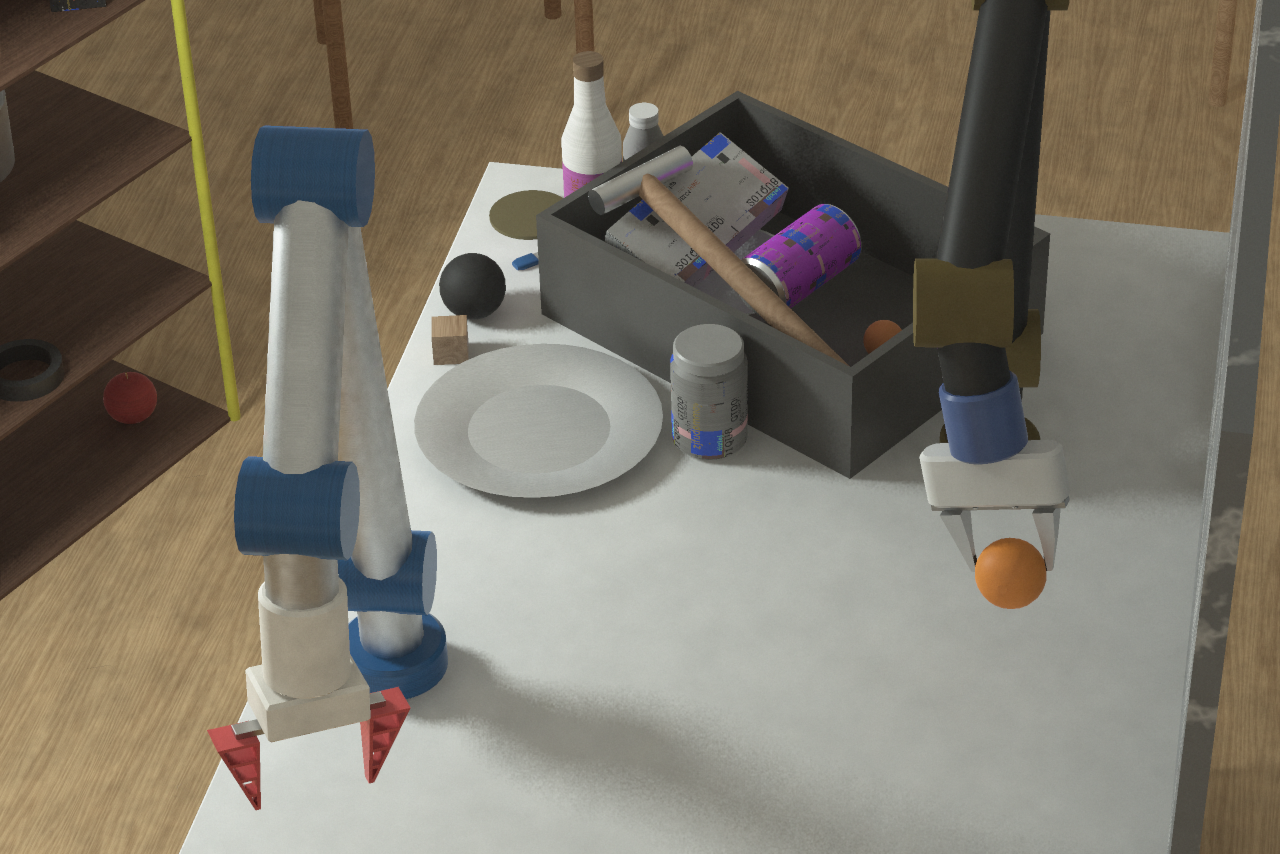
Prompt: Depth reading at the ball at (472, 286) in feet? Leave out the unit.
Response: 9.8

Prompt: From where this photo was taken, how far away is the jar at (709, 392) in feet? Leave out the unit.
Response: 9.2

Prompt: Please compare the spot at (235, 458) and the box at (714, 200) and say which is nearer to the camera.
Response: box at (714, 200)

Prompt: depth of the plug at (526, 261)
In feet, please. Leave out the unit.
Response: 10.2

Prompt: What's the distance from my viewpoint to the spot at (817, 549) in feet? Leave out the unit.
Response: 9.0

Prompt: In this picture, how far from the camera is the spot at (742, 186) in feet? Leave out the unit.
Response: 9.8

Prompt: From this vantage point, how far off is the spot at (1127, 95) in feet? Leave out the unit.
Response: 15.8

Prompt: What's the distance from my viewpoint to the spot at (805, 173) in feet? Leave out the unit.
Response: 10.2

